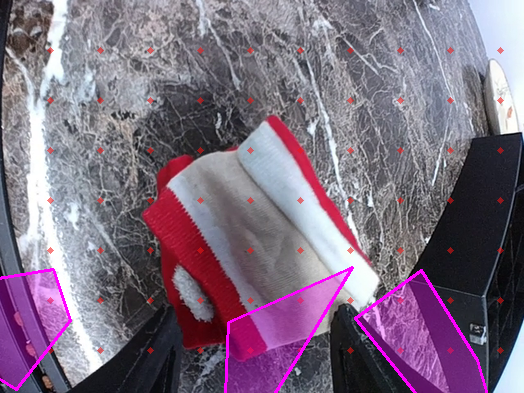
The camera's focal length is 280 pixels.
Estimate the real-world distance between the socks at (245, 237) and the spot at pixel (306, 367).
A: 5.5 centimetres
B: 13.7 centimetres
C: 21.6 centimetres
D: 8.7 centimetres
B
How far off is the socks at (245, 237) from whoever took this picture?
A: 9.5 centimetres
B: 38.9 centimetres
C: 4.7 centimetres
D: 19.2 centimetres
A
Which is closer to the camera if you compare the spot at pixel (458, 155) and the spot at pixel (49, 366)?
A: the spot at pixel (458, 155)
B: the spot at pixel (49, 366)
B
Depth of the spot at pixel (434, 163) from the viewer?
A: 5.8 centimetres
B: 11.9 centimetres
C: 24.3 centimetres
C
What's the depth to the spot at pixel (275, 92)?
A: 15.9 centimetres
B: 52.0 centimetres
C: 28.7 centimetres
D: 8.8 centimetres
A
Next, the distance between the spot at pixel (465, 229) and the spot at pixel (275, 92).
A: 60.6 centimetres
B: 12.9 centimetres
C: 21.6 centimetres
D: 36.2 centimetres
C
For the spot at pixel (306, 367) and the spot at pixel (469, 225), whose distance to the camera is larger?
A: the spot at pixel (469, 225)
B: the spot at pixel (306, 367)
A
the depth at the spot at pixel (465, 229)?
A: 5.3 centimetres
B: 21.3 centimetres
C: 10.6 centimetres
B
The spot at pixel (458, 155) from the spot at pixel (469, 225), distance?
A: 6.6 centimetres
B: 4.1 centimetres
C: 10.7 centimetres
C
